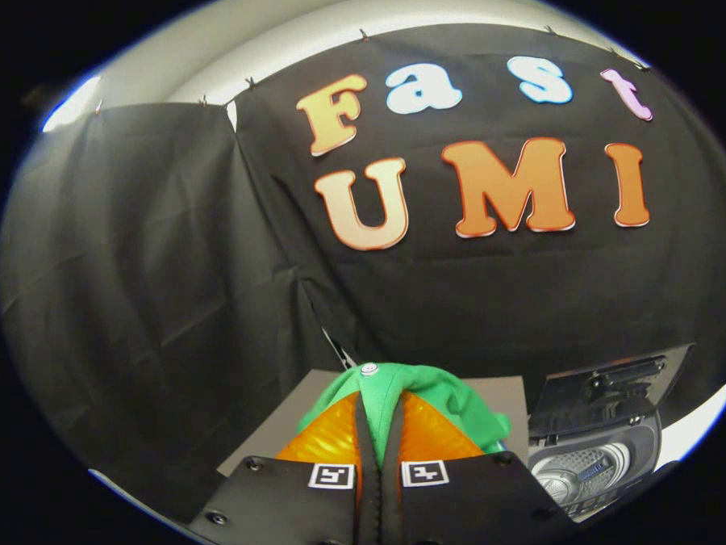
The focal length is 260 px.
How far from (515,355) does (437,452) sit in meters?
0.969

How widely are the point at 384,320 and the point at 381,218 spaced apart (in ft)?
1.470

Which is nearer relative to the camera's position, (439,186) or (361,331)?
(439,186)

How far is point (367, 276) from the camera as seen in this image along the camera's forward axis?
980mm

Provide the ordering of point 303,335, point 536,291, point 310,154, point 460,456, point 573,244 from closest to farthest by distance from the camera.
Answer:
1. point 460,456
2. point 573,244
3. point 536,291
4. point 310,154
5. point 303,335

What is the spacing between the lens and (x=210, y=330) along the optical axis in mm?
764

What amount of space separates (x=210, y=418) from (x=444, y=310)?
972mm

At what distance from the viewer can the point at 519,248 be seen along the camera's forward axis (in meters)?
0.705

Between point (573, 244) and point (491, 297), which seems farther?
point (491, 297)

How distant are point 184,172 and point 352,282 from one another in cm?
79.9

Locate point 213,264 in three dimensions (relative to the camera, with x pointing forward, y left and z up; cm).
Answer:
(80.0, 51.0, 3.8)

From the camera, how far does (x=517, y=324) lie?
30.99 inches

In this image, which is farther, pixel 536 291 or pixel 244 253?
pixel 244 253

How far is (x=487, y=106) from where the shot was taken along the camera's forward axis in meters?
0.587

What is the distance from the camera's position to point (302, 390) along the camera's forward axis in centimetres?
46.7

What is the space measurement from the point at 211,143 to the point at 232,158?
12.3 cm

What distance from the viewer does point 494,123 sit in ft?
1.969

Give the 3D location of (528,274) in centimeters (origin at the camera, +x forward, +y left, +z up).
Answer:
(71.6, -52.0, 0.1)

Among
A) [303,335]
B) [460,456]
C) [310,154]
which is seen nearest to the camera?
[460,456]

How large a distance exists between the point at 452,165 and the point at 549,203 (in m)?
0.324

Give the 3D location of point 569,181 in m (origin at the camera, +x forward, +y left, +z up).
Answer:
(0.561, -0.601, 0.326)

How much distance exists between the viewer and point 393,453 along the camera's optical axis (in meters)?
0.074

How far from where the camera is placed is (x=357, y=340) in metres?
1.161
